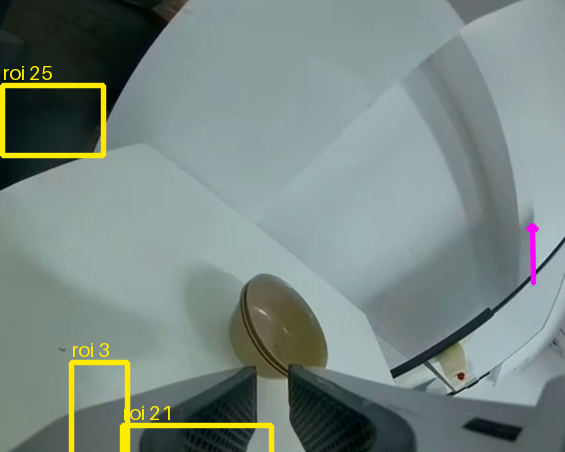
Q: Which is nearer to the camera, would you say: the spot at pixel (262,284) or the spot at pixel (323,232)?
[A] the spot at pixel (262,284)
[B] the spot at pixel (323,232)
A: A
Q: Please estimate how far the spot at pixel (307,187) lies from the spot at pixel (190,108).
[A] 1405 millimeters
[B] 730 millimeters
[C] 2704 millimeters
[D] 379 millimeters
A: D
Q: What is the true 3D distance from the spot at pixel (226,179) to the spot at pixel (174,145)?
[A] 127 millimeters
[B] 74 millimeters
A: A
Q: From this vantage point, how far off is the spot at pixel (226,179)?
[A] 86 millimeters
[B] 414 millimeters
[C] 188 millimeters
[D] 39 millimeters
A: B
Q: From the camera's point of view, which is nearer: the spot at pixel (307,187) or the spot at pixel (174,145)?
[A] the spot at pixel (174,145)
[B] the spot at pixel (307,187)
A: A
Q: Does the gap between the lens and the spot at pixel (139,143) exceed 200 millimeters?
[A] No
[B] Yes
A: B
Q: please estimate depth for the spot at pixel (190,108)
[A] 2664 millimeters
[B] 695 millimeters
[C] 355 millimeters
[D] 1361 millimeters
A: C
